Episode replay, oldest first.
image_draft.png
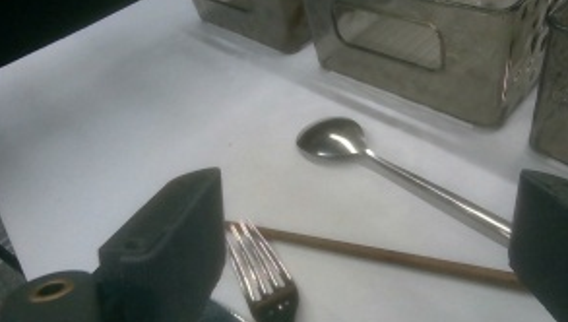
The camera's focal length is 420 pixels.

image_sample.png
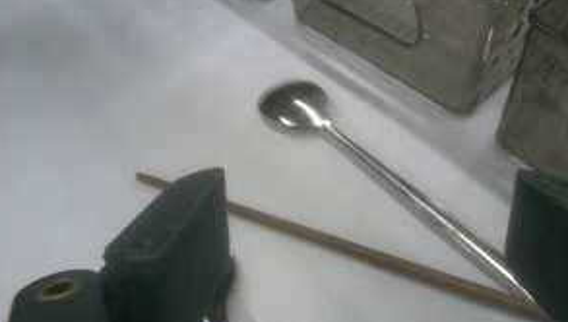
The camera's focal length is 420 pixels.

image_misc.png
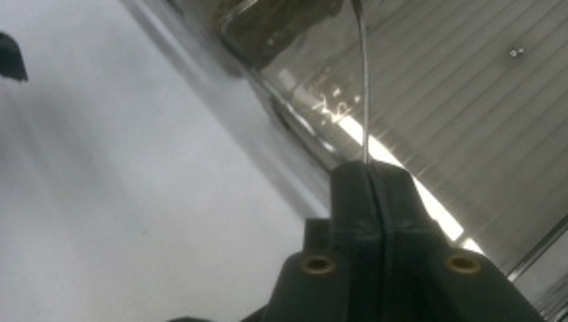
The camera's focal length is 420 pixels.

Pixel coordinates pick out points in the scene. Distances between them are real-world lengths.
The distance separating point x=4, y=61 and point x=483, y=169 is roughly 24.7 cm.
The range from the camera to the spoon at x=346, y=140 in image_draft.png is 26.4 cm.
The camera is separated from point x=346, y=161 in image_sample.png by 22.6 cm.
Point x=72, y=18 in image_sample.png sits 36.2 cm from the camera.
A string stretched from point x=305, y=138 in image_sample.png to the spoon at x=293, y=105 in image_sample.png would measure 2.6 cm.
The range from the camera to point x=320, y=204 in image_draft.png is 23.5 cm.
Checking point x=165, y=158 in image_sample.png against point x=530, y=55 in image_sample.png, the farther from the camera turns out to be point x=165, y=158 in image_sample.png.
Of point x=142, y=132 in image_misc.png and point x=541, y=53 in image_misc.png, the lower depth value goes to point x=541, y=53 in image_misc.png.
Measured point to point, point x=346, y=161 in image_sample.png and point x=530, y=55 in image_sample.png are 10.2 cm apart.
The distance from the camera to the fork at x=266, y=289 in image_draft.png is 20.5 cm.
